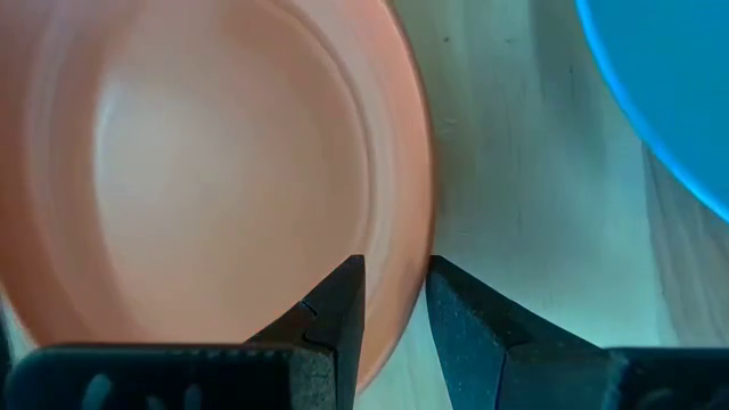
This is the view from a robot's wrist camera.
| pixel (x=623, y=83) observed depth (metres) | 0.076 |
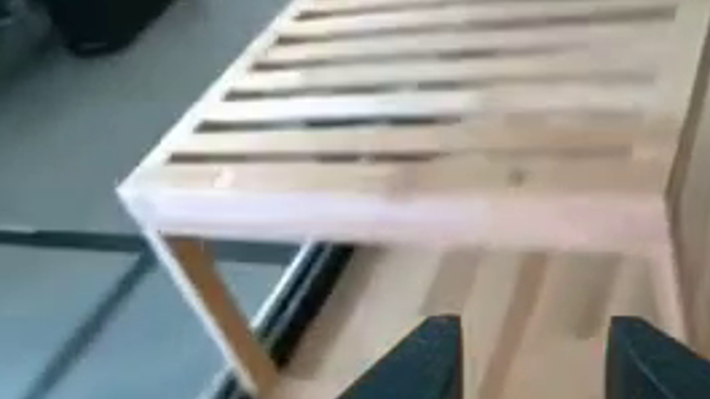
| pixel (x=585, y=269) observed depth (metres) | 0.509 |
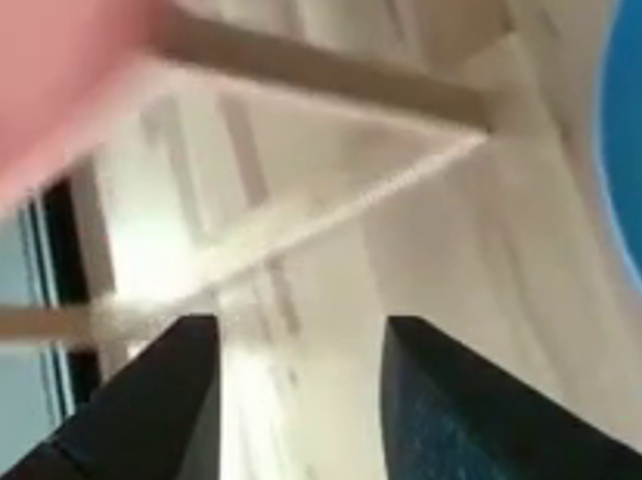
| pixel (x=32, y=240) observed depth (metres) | 0.537 |
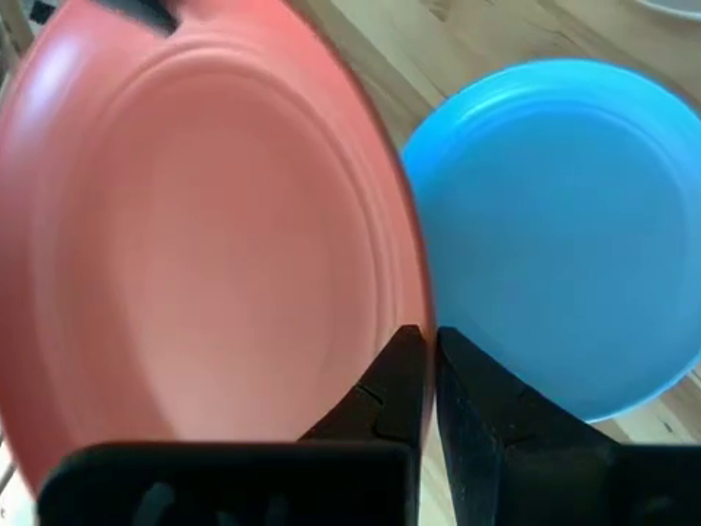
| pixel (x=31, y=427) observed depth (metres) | 0.177 |
